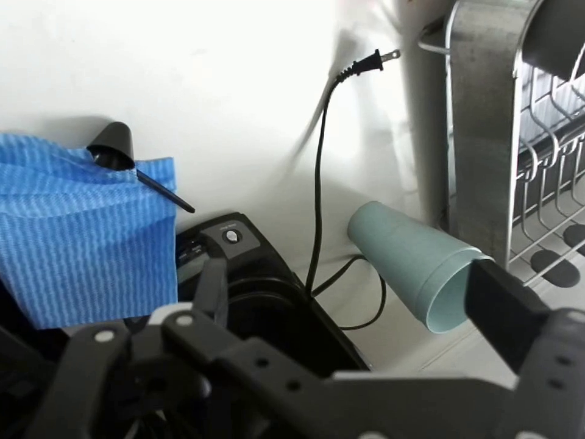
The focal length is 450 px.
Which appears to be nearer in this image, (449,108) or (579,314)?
(579,314)

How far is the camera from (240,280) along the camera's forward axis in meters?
0.407

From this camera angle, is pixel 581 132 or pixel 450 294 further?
pixel 581 132

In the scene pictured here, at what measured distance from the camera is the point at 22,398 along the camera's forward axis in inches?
14.54

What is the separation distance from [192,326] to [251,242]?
30.0cm

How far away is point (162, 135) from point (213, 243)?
10.5 cm

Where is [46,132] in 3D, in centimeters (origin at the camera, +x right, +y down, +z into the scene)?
(-17.5, -6.2, 30.8)

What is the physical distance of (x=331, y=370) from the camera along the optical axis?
423 millimetres

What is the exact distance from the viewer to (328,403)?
7.7 centimetres

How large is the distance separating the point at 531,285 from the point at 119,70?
531mm

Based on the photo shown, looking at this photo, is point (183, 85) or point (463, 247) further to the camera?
point (463, 247)

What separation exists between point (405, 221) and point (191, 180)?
0.227 m

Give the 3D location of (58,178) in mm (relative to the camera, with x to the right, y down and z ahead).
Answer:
(-166, -29, 307)

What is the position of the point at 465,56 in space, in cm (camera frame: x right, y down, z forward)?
(13.9, -13.1, 37.1)

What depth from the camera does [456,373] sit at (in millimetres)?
578

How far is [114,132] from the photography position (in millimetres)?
315

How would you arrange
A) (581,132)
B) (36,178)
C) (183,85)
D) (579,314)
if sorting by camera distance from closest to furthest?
(579,314) → (36,178) → (183,85) → (581,132)

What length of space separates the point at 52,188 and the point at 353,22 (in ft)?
0.921

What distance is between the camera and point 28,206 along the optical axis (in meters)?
0.304

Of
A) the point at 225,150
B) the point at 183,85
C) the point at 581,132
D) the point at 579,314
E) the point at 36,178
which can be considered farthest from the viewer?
the point at 581,132

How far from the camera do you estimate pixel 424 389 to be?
3.68 inches

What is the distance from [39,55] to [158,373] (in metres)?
0.262

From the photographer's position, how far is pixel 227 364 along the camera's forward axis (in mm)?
89
